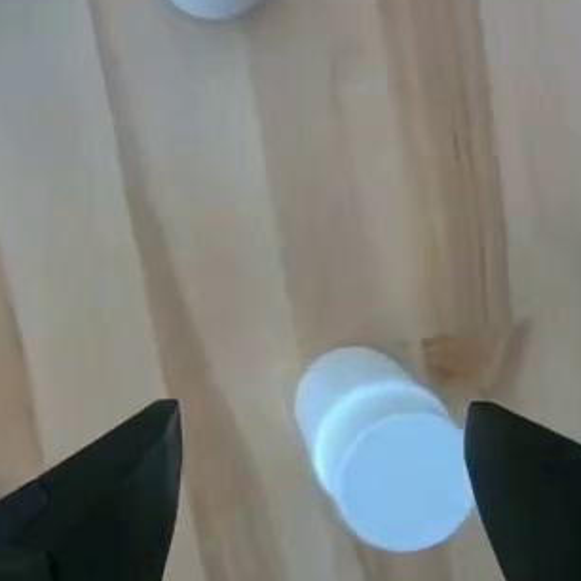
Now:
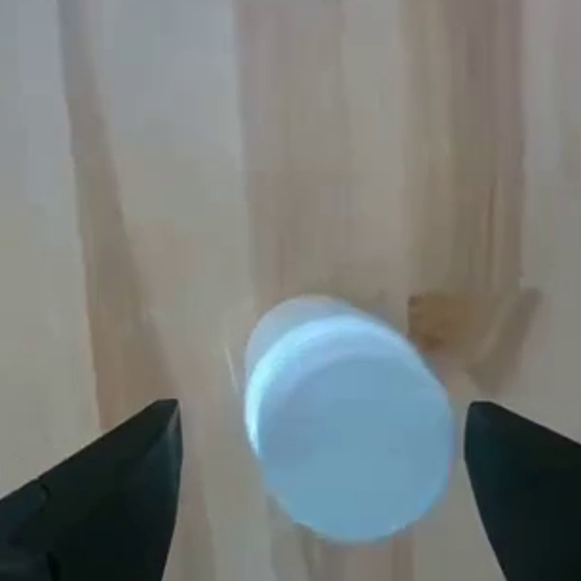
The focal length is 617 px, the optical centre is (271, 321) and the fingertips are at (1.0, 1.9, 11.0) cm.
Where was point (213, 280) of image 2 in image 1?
[263, 344]
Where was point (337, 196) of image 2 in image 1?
[355, 265]
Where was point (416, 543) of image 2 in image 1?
[451, 545]
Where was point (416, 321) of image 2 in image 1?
[430, 357]
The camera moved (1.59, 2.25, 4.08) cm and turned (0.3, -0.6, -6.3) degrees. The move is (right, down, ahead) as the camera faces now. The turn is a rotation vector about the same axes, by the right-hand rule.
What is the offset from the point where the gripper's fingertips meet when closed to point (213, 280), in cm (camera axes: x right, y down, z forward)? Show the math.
Same point in image 1: (263, 344)
Lens distortion: small
Corrected for the turn = (263, 344) rotated by (-0.3, 0.6, 6.3) degrees = (267, 347)
Disparity in y = 347 - 280 = 67 px
Pixels from centre = 347 - 321 = 26 px
Depth = (focal length × move down - pixels from centre × move ahead) / disparity = (617 × 2.25 - 26 × 4.08) / 67 = (1388.25 - 106.08) / 67 = 1282.17 / 67 = 19.1 cm
Right of the camera = (x - centre x) × depth / focal length = (213 - 271) × 19.1 / 617 = -1.8 cm
Down from the camera = (y - centre y) × depth / focal length = (280 - 321) × 19.1 / 617 = -1.3 cm
Offset = (right, down, depth) - fingertips = (-1.8, -1.3, 19.1) - (1.0, 1.9, 11.0) = (-2.8, -3.2, 8.1) cm
Between the fingers? no
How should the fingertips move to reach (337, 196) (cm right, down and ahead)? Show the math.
Same point in image 1: (355, 265)
Lens distortion: small
Corrected for the turn = (355, 265) rotated by (-0.3, 0.6, 6.3) degrees = (367, 278)
Disparity in y = 278 - 196 = 82 px
Pixels from centre = 278 - 321 = -43 px
Depth = (focal length × move down - pixels from centre × move ahead) / disparity = (617 × 2.25 - (-43) × 4.08) / 82 = (1388.25 - (-175.44)) / 82 = 1563.69 / 82 = 19.1 cm
Right of the camera = (x - centre x) × depth / focal length = (337 - 271) × 19.1 / 617 = 2.0 cm
Down from the camera = (y - centre y) × depth / focal length = (196 - 321) × 19.1 / 617 = -3.9 cm
Offset = (right, down, depth) - fingertips = (2.0, -3.9, 19.1) - (1.0, 1.9, 11.0) = (1.0, -5.8, 8.1) cm
Between the fingers? no
